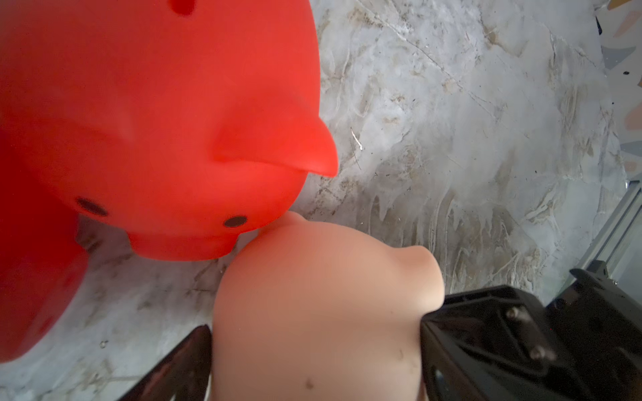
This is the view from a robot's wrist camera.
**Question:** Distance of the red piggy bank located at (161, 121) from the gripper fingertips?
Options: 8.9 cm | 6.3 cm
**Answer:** 8.9 cm

